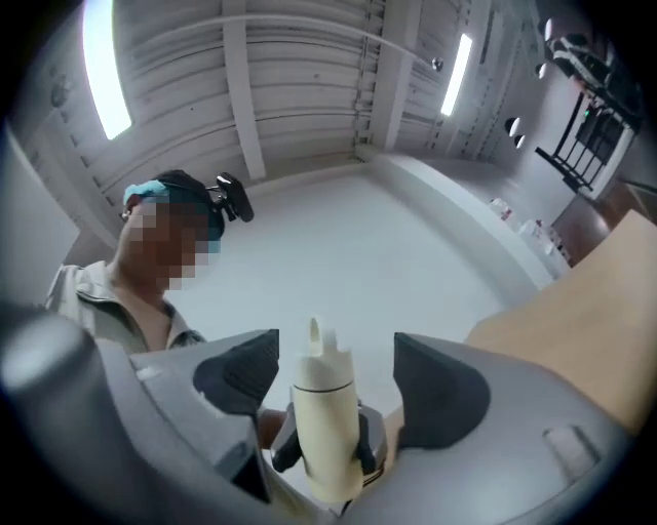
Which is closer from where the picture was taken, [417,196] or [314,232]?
[314,232]

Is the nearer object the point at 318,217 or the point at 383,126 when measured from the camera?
the point at 318,217

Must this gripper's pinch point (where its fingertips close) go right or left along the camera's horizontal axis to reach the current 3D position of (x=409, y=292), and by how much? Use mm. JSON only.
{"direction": "right", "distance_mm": 465}

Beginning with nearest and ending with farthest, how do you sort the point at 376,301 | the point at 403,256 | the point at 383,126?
1. the point at 376,301
2. the point at 403,256
3. the point at 383,126

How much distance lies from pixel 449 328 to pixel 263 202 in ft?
5.562

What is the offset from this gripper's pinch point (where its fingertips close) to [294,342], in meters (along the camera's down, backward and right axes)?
(0.375, -0.588, -0.182)

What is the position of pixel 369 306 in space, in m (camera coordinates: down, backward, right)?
(0.274, -0.815, 0.199)

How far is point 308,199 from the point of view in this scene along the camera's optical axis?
4.389ft

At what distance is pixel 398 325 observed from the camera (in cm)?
75.4

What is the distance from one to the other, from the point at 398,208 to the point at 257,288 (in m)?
1.310

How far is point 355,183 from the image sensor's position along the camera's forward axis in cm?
154.0

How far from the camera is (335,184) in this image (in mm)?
1510

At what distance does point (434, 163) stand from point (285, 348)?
10.732 feet

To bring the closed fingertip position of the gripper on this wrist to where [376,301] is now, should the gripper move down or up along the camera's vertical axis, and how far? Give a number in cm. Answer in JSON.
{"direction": "down", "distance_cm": 20.3}

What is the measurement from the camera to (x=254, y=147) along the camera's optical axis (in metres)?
1.039

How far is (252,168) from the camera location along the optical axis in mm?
1166

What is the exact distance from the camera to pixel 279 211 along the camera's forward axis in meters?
1.230

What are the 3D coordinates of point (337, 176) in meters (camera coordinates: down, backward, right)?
(-0.864, -1.583, 0.050)

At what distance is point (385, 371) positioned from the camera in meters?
0.623

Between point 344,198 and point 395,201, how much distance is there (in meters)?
0.497

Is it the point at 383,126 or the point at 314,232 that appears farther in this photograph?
the point at 383,126

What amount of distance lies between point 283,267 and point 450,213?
1.376 meters

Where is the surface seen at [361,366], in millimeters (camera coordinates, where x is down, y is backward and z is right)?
(525, -640, 139)

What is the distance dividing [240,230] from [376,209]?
3.712 feet

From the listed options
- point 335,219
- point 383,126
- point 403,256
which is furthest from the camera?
point 383,126

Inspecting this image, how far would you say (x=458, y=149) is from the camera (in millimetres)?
2702

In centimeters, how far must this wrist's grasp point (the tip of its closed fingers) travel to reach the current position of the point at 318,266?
84.4
